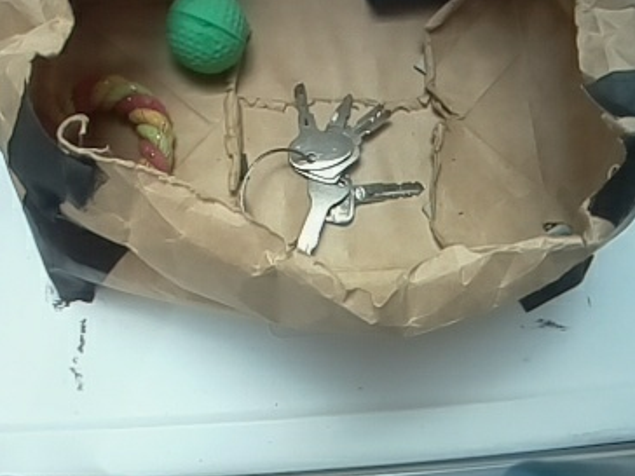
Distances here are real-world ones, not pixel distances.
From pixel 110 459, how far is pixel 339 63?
235 millimetres

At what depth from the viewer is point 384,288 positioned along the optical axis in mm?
170

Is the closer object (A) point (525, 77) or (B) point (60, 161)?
(B) point (60, 161)

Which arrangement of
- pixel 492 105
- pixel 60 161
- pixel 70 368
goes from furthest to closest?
pixel 492 105 → pixel 70 368 → pixel 60 161

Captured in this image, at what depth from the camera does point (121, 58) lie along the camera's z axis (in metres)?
0.305

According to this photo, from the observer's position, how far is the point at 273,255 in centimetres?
16.7

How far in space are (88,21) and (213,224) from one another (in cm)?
20.3

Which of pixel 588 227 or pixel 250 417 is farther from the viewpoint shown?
pixel 250 417

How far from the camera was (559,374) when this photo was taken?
29.1cm

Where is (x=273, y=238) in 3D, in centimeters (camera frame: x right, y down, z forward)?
(-1.3, 0.0, 17.0)

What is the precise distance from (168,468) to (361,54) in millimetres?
235

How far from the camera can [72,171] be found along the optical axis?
0.552 ft

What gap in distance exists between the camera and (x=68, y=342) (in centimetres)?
27.3

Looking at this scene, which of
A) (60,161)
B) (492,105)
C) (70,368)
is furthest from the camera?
(492,105)

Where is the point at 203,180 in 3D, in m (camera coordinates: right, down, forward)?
(-0.058, -0.030, 0.295)

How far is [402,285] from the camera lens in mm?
172

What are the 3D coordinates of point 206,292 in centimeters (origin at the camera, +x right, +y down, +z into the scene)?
(-3.5, 1.7, 18.3)

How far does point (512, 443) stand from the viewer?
11.06 inches

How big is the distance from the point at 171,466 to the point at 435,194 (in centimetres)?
19.0

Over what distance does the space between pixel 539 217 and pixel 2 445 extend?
11.56 inches

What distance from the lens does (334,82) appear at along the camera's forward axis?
316 mm

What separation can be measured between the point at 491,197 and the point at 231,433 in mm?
176

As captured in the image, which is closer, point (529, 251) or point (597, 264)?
point (529, 251)
